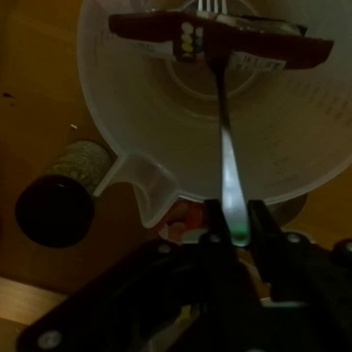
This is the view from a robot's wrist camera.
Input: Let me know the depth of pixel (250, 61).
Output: 7.2 inches
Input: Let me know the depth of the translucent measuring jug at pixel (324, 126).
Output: 7.5 inches
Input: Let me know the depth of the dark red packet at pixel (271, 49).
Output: 6.7 inches
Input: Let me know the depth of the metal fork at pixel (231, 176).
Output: 6.9 inches
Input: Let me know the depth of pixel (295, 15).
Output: 8.9 inches
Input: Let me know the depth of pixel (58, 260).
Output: 13.3 inches
